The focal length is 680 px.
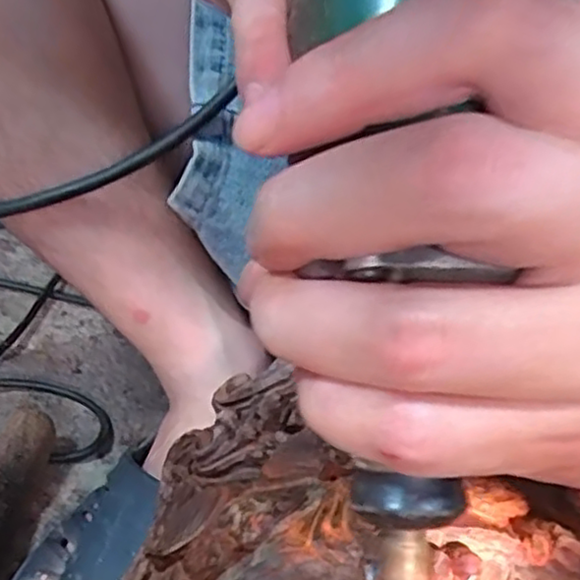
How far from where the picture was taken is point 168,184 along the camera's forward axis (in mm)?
336

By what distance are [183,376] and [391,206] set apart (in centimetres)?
25.8

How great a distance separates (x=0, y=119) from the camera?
283 mm

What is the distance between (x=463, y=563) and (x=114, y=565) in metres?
0.218

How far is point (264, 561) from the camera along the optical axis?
16.2 centimetres

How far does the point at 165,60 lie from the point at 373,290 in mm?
235

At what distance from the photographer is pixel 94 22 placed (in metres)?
0.295

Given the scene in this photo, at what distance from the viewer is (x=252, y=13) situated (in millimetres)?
162

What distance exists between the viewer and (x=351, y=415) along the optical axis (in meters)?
0.125

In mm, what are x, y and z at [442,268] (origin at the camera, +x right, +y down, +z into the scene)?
(26, -2, 128)

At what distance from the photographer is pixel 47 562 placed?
32.1 cm

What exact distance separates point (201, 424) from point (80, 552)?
0.304ft

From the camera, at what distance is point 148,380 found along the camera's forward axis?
0.522 metres

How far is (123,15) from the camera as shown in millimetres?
307

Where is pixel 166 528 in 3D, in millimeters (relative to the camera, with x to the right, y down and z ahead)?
(-41, 79, 213)

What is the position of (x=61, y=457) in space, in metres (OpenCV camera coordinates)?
(-0.153, 0.112, 0.430)

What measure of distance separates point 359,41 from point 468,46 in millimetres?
17
